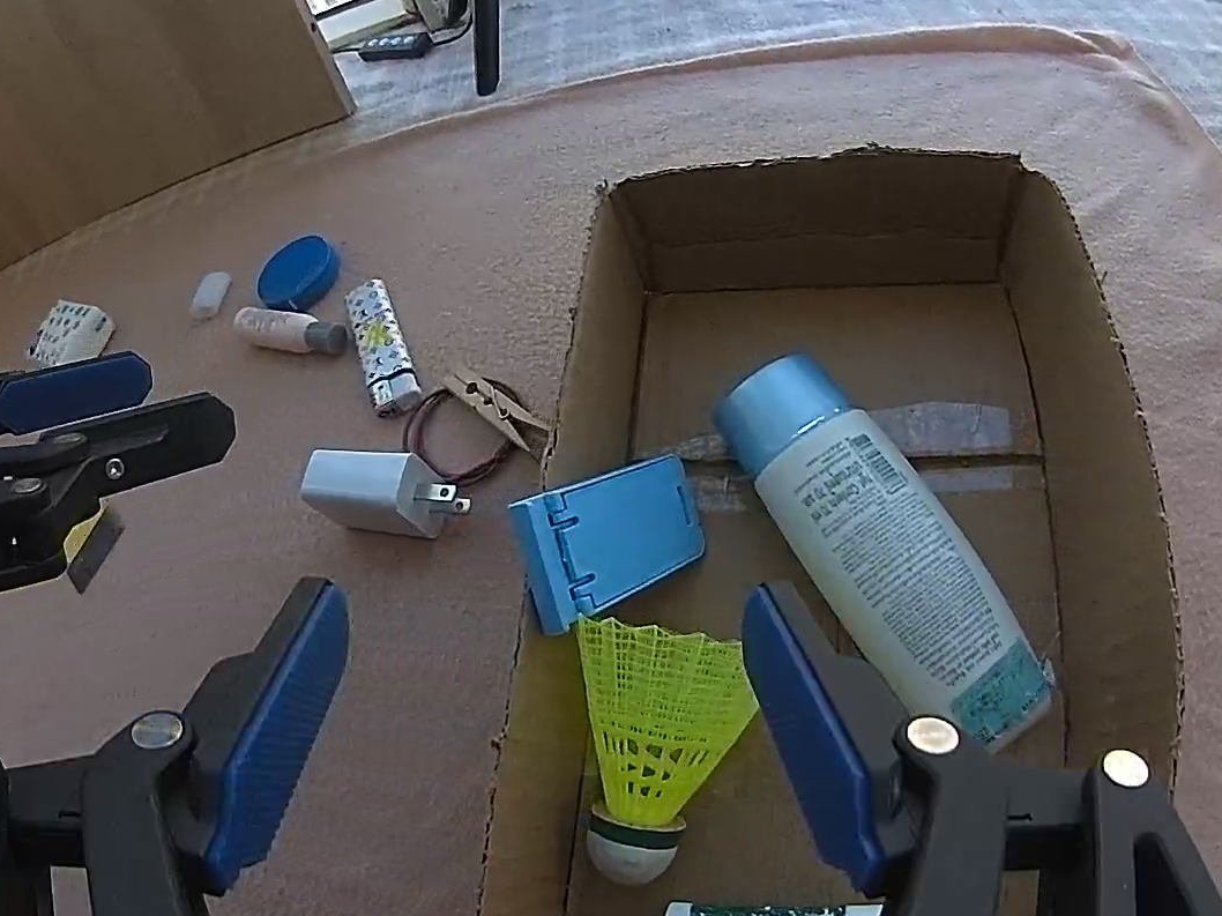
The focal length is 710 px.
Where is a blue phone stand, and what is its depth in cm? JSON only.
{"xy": [609, 540], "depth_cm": 20.4}
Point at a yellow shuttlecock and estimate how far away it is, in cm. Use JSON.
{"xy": [655, 713], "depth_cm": 17.2}
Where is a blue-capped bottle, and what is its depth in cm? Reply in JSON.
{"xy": [886, 563], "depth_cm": 18.4}
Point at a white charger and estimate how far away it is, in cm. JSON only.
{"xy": [372, 493], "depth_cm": 25.4}
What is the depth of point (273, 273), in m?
0.386
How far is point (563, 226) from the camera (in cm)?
34.5
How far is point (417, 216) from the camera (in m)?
0.386
